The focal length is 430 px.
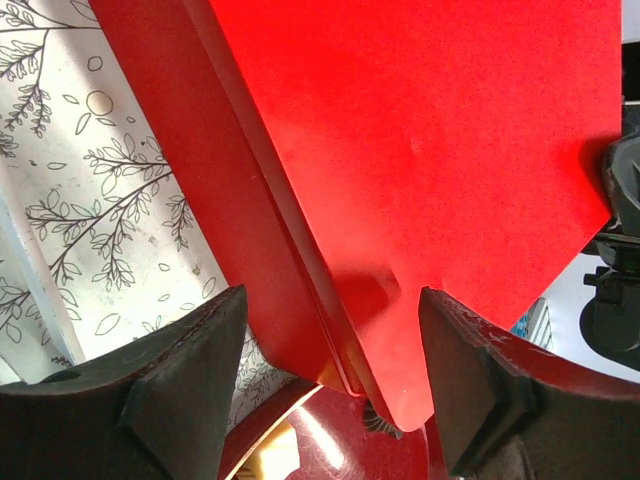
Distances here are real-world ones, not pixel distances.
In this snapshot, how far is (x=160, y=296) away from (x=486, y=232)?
5.49 inches

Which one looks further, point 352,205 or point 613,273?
point 613,273

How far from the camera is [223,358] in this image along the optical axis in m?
0.115

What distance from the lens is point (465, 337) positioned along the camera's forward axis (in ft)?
0.312

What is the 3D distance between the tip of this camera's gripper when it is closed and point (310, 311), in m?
0.018

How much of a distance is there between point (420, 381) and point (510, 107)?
122 mm

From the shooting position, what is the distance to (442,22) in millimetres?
155

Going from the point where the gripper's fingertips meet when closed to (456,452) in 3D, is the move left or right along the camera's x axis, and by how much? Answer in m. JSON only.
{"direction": "right", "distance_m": 0.028}

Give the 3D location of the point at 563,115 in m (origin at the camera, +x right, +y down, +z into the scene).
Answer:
(0.119, -0.061, 0.204)

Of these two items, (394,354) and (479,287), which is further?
(479,287)

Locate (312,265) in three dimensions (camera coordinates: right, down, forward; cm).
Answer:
(-0.2, 0.8, 14.3)

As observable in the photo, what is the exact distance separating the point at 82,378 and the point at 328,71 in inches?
4.08

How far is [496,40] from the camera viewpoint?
0.173m

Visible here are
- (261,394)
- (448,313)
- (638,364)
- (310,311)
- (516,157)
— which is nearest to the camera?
(448,313)

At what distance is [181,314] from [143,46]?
0.106 metres

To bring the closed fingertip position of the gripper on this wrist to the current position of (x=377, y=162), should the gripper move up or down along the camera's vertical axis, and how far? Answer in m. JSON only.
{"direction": "up", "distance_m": 0.046}

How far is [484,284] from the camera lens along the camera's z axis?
179mm

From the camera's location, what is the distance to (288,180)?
127mm

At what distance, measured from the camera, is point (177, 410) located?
0.084m

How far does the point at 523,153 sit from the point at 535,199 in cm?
2.3

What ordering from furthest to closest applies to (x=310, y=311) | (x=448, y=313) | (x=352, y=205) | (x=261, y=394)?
(x=261, y=394) → (x=310, y=311) → (x=352, y=205) → (x=448, y=313)

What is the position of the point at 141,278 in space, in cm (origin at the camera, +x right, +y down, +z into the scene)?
(-7.1, 1.6, 17.6)

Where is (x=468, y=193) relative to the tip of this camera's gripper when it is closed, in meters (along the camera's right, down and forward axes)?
(0.054, -0.039, 0.021)

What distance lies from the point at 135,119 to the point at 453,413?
0.153 meters

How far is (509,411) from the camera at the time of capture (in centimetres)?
7.0

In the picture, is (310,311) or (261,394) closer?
(310,311)

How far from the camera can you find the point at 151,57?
0.483 feet
